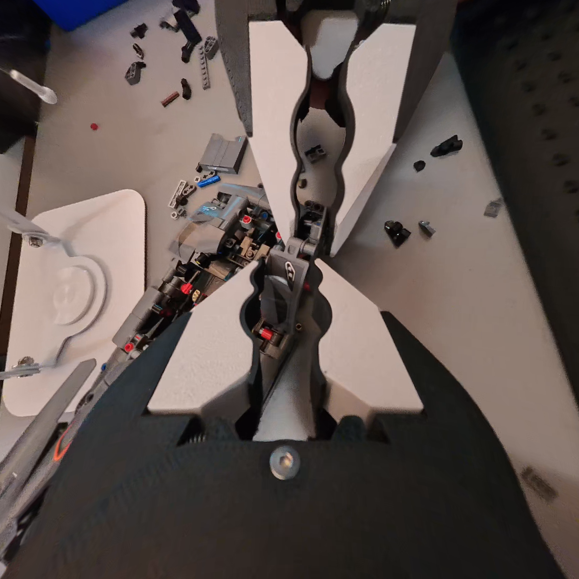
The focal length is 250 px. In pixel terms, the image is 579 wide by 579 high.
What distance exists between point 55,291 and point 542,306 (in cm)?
43.2

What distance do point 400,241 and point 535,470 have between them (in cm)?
17.4

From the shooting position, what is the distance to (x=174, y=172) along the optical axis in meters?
0.274

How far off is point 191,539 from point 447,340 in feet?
0.651

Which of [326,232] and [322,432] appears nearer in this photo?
[326,232]

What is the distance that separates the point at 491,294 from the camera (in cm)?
18.8

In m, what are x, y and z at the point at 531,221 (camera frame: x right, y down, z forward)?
(0.173, -0.049, 0.181)

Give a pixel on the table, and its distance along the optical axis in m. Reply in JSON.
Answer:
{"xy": [175, 134], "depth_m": 0.285}

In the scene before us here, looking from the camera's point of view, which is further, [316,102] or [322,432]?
[322,432]

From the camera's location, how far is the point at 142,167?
28.6cm

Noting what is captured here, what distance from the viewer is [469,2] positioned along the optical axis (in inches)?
8.14

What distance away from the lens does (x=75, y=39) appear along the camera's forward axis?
36.1 centimetres

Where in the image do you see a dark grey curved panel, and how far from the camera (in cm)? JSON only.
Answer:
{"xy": [287, 279], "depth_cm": 14.1}

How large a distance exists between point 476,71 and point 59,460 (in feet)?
1.313

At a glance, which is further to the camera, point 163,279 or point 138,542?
point 163,279

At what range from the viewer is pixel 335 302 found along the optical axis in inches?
3.87

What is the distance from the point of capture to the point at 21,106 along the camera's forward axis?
0.322 metres

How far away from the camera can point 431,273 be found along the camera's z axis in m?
0.199

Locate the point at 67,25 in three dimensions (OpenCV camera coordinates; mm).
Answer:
(-325, -387, 361)
